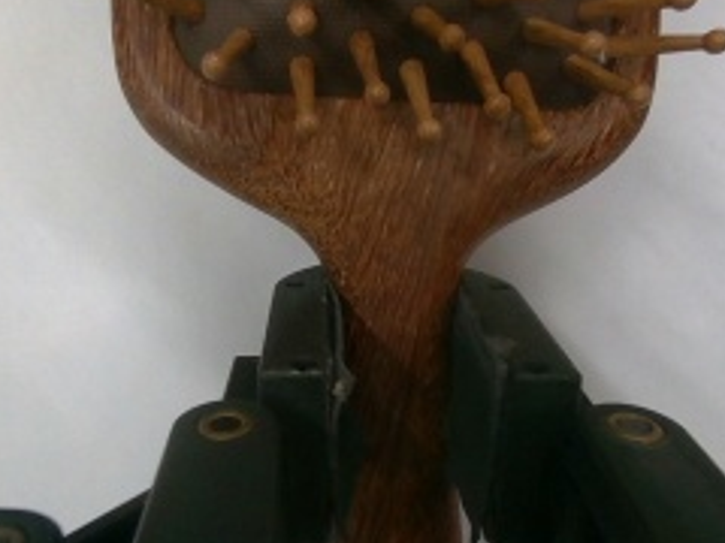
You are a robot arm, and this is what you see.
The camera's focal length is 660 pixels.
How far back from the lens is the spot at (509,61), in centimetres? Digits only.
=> 8.6
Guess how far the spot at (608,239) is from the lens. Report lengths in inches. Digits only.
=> 5.9
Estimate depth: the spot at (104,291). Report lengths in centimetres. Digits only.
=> 13.7
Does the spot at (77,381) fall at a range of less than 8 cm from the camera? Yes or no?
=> no
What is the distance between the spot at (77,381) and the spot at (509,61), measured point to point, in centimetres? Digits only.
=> 10.4
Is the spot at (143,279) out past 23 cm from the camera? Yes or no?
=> no
